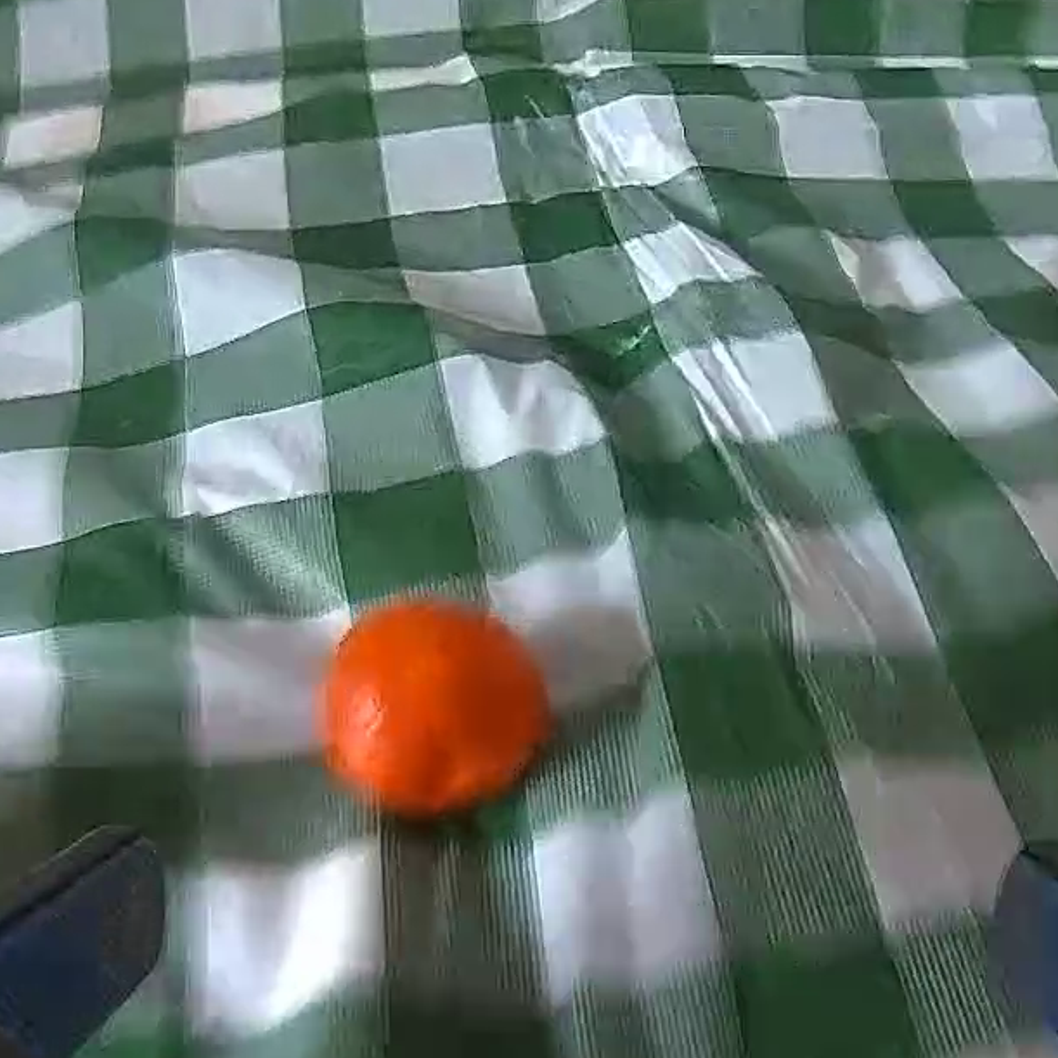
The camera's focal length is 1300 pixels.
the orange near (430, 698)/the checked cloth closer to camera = orange
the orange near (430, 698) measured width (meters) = 0.037
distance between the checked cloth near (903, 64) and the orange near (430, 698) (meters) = 0.314
